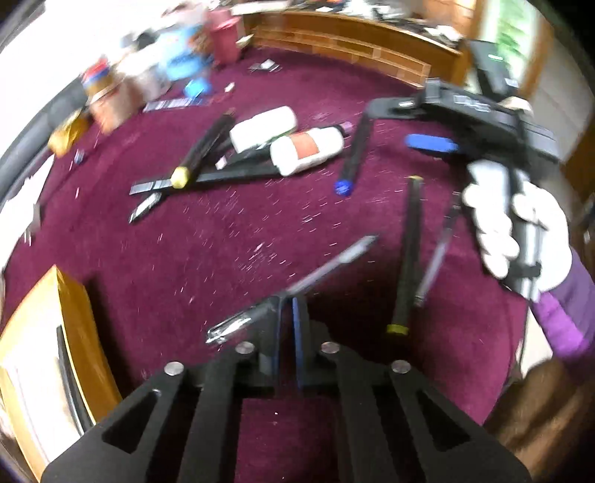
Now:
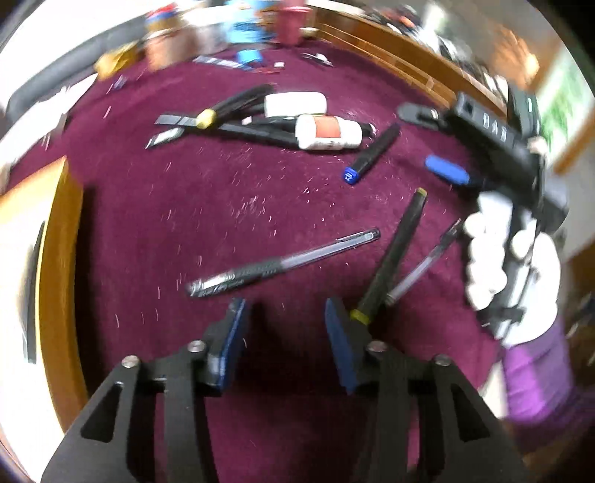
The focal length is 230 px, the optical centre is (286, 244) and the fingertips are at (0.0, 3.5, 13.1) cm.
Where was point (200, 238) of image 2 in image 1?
[221, 303]
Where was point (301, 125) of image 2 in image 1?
[277, 150]
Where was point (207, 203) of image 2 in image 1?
[215, 265]
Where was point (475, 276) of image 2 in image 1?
[488, 247]
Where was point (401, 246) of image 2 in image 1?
[414, 242]
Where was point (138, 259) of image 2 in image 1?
[164, 341]
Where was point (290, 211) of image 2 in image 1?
[298, 246]
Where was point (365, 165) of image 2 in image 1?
[353, 169]
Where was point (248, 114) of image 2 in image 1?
[220, 155]
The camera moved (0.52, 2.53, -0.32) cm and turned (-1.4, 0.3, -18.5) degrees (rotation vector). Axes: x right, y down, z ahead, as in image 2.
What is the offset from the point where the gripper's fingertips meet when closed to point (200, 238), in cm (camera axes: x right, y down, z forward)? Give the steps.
In image 1: (221, 303)
Lens distortion: small
Corrected for the turn = (221, 303) rotated by (1.4, -0.3, 18.5) degrees = (206, 274)
Shift in y = 274 − 238 = 36 px
Pixels from centre = 274 − 244 = 30 px
Depth = (focal length × move down − pixels from centre × move ahead) ÷ shift = (230 × 2.53 − 30 × (-0.32)) ÷ 36 = (581.9 − (-9.6)) ÷ 36 = 591.5 ÷ 36 = 16.4 cm
Right of the camera ≈ -6.4 cm
Down from the camera ≈ -0.5 cm
Offset = (right, down, depth) − fingertips = (-6.4, -0.5, 16.4) − (0.0, 3.5, 13.1) = (-6.4, -4.0, 3.3) cm
Between the fingers? no
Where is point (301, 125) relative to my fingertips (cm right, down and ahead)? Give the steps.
In image 1: (277, 150)
Lens distortion: too large to triangulate
Estimated depth ≈ 18.7 cm
Right of the camera ≈ 1.4 cm
Down from the camera ≈ -10.8 cm
Offset = (right, down, depth) − fingertips = (1.4, -10.8, 18.7) − (0.0, 3.5, 13.1) = (1.4, -14.3, 5.6) cm
Between the fingers? no
